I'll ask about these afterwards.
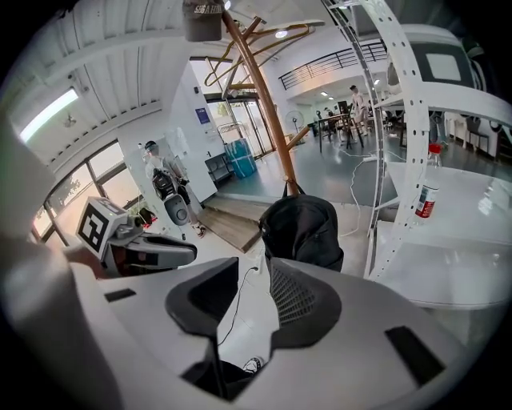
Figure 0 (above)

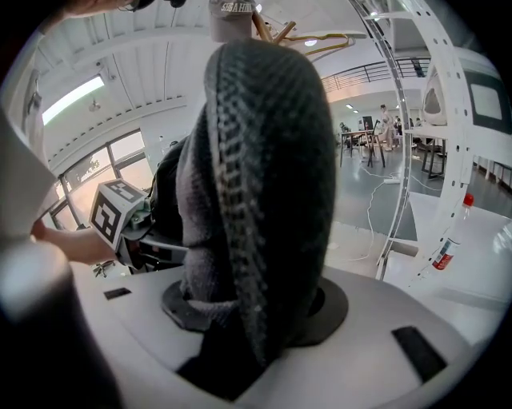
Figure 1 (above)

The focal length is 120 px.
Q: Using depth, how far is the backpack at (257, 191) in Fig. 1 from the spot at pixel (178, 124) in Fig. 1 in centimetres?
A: roughly 331 centimetres
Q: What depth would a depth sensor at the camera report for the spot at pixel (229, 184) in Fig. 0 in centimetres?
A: Roughly 288 centimetres from the viewpoint.
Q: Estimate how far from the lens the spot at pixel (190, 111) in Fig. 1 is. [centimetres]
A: The spot at pixel (190, 111) in Fig. 1 sits about 230 centimetres away.
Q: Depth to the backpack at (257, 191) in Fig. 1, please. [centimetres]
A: 4 centimetres.
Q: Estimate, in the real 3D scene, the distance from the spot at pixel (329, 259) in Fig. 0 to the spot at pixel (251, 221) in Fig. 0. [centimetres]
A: I'd say 116 centimetres.
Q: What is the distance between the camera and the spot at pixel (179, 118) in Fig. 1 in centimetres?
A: 220 centimetres from the camera.
